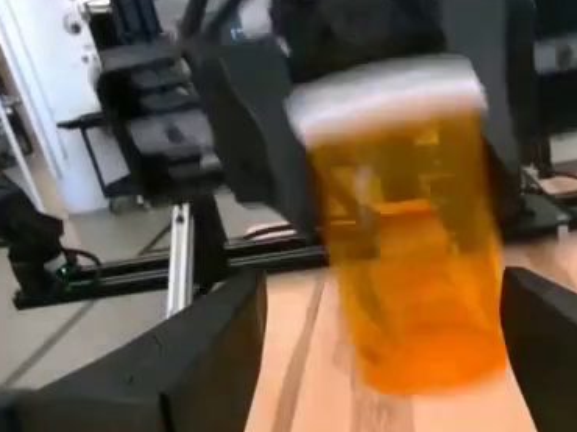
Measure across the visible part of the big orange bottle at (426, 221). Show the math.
True size ≈ 4.2 cm
Opposite edges: (328, 249), (491, 204)
Size in the image = √((491 - 328)² + (249 - 204)²) = 169 px
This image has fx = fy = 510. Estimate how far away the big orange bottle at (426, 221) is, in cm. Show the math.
Distance from the camera = focal length · true size / size in the image = 510 · 4.2 / 169 = 12.7 cm
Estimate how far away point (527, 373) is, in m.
0.092
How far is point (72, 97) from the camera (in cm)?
366.2
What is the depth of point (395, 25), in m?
0.173
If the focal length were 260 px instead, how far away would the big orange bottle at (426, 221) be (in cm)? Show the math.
Distance from the camera = focal length · true size / size in the image = 260 · 4.2 / 169 = 6.5 cm
